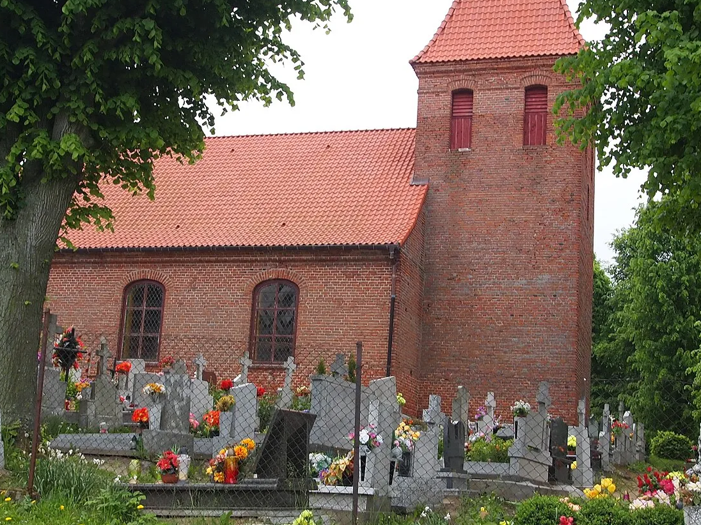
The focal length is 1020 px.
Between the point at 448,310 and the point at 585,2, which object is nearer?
the point at 585,2

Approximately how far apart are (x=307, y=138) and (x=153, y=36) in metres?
14.9

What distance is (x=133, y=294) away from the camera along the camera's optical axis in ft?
77.0

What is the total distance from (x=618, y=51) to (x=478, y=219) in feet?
39.5

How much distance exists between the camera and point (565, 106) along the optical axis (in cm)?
2065

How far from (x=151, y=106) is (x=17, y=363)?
3.52 metres

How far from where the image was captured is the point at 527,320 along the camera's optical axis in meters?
21.3

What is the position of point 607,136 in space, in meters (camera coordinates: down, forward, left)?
(-1.27, 10.34, -2.59)

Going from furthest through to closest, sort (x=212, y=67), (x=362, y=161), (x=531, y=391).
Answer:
(x=362, y=161) → (x=531, y=391) → (x=212, y=67)

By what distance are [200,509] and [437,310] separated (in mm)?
13689

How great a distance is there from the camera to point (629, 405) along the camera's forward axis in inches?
1399

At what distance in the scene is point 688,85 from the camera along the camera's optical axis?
27.9 ft

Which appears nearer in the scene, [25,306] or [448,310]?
[25,306]

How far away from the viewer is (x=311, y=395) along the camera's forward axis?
1259 cm

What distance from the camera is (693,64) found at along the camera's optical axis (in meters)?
8.26

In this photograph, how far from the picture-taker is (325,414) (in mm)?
11839

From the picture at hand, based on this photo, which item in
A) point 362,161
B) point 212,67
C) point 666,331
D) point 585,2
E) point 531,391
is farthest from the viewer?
point 666,331

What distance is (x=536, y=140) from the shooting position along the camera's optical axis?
866 inches

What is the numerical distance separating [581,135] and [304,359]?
12.1 metres

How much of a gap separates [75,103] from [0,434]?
3.78m

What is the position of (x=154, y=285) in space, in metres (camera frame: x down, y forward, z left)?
(0.52, 23.33, 4.48)

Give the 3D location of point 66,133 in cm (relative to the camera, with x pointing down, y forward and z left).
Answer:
(-146, 1162, 321)

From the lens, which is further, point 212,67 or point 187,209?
point 187,209
